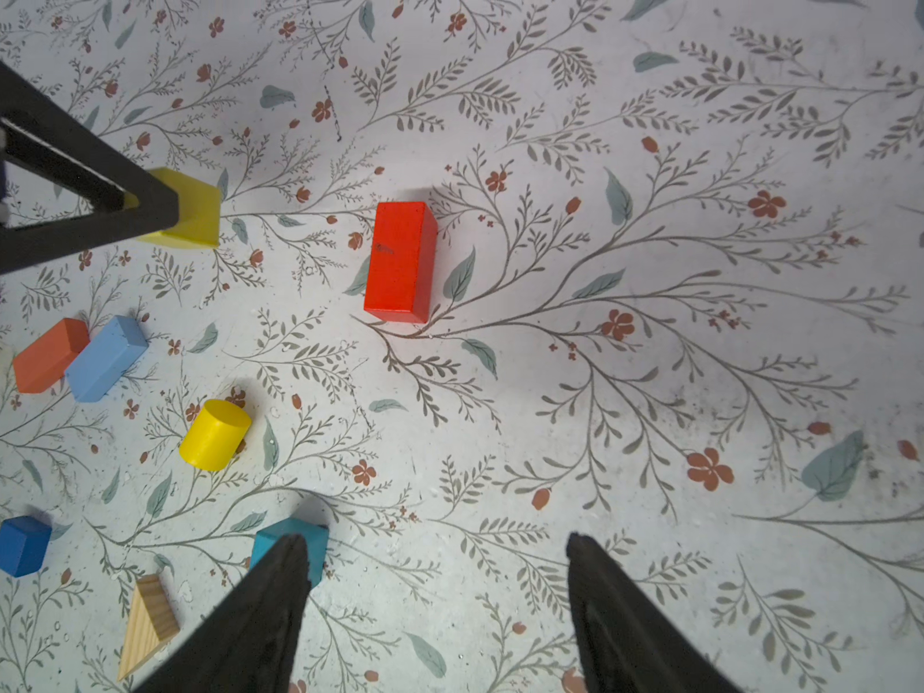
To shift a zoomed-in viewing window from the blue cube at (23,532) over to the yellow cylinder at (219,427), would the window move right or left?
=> right
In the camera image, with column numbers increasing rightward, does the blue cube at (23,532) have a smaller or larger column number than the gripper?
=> smaller
